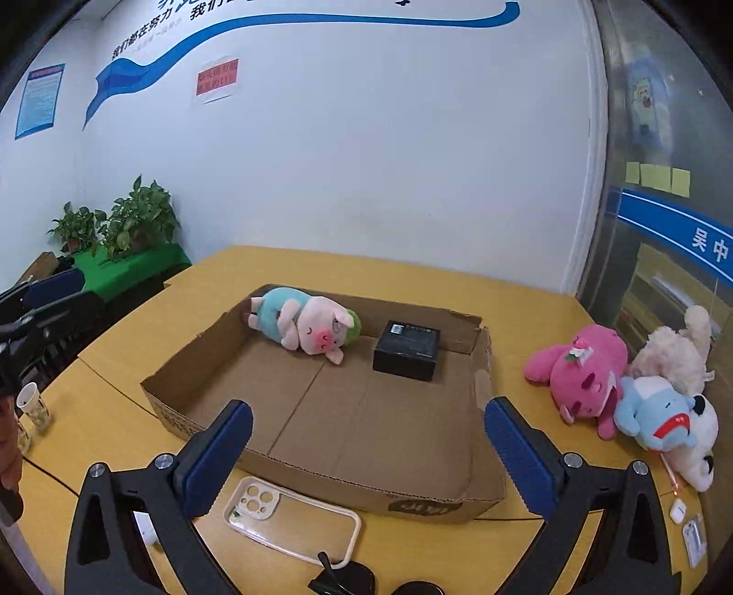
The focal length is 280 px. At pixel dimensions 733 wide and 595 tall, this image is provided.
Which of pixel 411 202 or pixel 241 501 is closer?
pixel 241 501

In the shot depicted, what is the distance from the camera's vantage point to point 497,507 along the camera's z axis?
0.24m

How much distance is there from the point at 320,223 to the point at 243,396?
0.66m

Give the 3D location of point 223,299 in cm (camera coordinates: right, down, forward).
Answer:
(-35.1, -3.4, 62.6)

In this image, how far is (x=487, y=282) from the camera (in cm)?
79.8

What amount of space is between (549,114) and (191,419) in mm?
1110

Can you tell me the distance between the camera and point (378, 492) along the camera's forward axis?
0.20 m

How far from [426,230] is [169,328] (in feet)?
2.48

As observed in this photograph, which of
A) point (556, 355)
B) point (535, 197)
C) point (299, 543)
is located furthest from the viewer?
point (535, 197)

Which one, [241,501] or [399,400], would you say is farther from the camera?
[399,400]

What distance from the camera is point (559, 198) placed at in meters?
0.65

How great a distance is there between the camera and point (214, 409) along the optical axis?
13.57 inches

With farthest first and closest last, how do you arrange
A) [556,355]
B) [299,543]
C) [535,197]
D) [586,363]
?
[535,197] > [556,355] > [586,363] > [299,543]

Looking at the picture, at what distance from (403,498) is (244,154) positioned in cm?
105.1

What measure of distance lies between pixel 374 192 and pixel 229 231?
59.4 cm

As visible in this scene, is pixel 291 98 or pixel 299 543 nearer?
pixel 299 543

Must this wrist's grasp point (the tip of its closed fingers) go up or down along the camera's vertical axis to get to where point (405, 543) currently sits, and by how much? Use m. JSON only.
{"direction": "down", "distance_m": 0.206}

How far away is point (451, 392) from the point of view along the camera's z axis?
0.41m

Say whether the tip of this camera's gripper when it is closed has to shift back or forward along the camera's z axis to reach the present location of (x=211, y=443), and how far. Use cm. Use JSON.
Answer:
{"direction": "back", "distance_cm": 5.7}

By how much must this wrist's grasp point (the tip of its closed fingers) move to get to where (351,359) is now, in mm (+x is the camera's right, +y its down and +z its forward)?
(-24, 43, 335)

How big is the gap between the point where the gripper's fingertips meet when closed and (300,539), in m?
0.23

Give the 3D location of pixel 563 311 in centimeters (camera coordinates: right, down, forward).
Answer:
(58.7, -0.4, 67.0)

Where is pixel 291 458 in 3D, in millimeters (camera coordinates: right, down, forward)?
(-90, 177, 297)

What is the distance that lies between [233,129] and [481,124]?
0.83m

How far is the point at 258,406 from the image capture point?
363 millimetres

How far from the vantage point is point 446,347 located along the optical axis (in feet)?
1.62

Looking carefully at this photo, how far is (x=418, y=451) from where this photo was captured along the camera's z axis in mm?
315
